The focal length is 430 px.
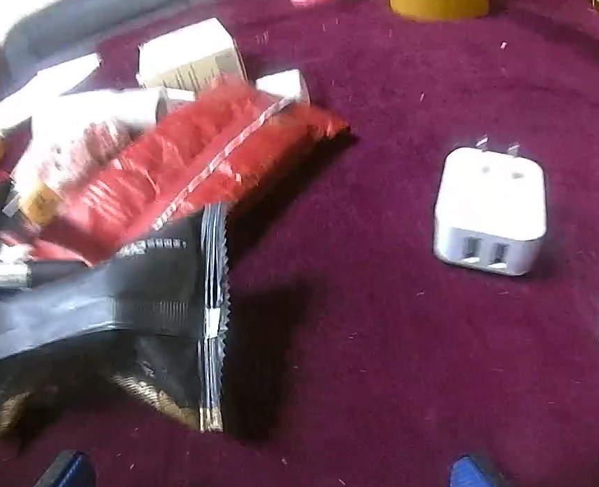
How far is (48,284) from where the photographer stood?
0.13 m

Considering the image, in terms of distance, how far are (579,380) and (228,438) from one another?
0.12 m

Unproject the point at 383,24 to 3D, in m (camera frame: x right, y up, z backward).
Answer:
(0.083, 0.219, -0.383)

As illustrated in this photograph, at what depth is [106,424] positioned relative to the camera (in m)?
0.15

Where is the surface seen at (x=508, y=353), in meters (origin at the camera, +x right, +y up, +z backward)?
(0.074, -0.035, -0.134)

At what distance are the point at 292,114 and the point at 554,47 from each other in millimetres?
268

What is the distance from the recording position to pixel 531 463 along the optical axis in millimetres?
106

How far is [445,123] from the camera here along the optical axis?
240 millimetres

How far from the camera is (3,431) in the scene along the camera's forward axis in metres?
0.14

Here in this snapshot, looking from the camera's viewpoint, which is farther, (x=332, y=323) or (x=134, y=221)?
(x=134, y=221)

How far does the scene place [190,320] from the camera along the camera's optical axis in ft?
0.40

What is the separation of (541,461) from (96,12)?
1.69m

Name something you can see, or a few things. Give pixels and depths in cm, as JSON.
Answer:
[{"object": "red packet", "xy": [195, 174], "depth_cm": 19.1}, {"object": "charger", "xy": [489, 216], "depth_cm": 14.6}, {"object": "black pouch", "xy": [111, 307], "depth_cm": 11.6}]

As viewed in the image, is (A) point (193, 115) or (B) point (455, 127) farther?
(B) point (455, 127)

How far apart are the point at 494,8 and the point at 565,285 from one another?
381mm

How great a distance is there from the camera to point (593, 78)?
0.26m

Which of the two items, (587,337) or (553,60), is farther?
(553,60)

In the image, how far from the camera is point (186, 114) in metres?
0.21
